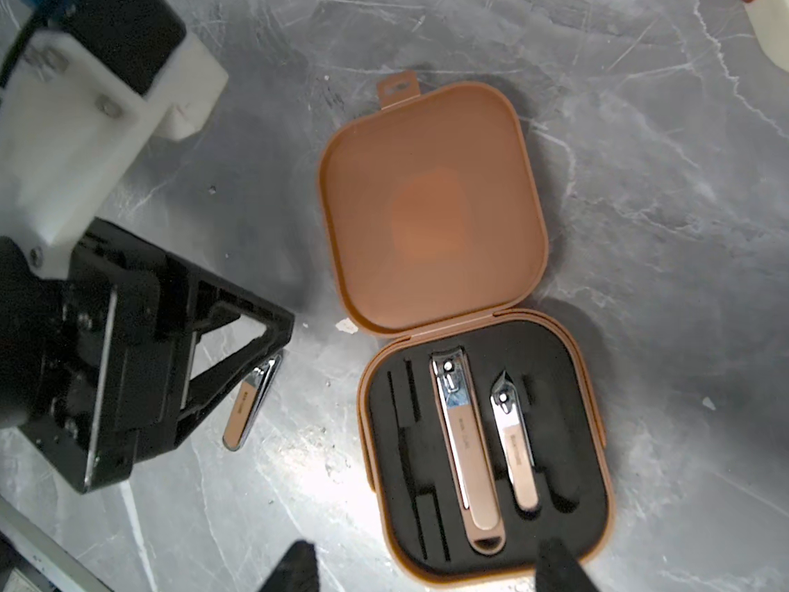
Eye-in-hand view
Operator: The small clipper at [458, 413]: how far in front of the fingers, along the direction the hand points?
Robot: 0.111 meters
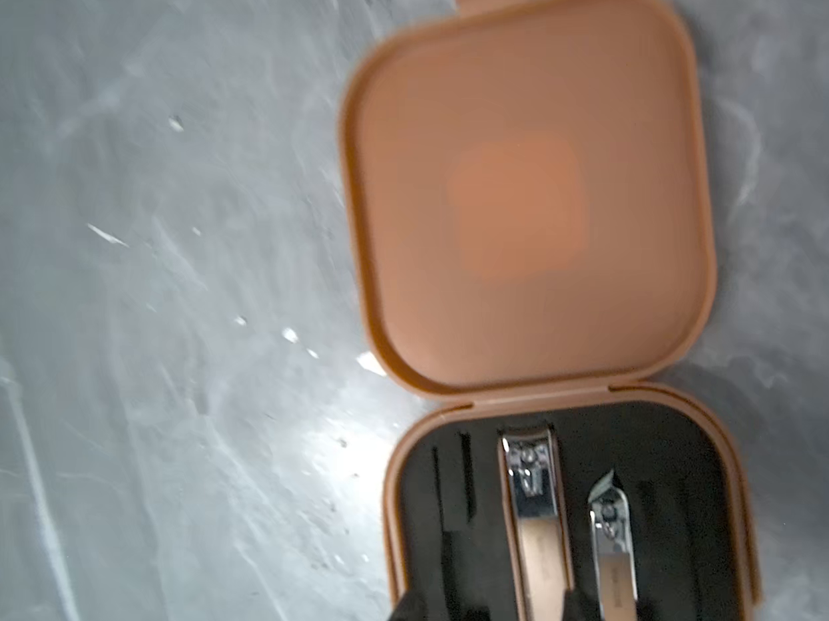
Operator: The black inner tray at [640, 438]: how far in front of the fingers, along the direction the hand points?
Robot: 0.046 meters
